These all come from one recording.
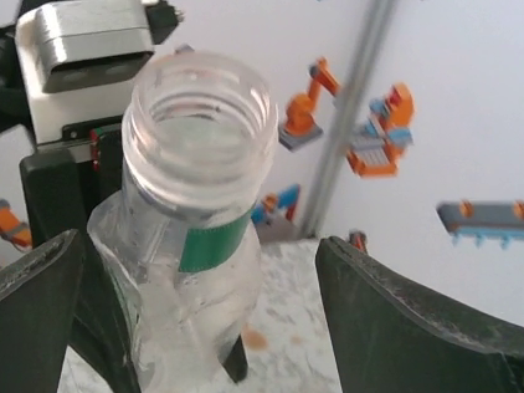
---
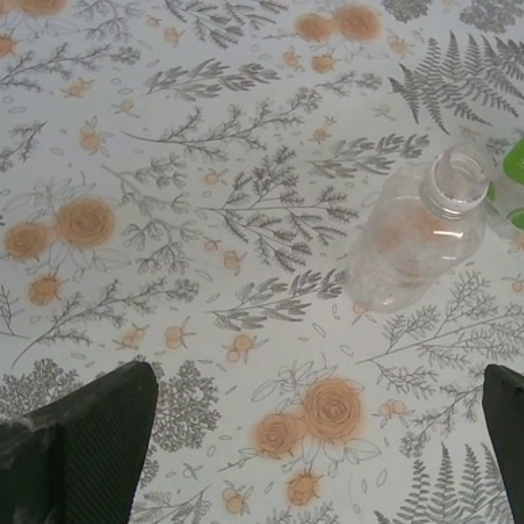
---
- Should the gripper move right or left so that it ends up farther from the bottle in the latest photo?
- left
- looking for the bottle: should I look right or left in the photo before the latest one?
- left
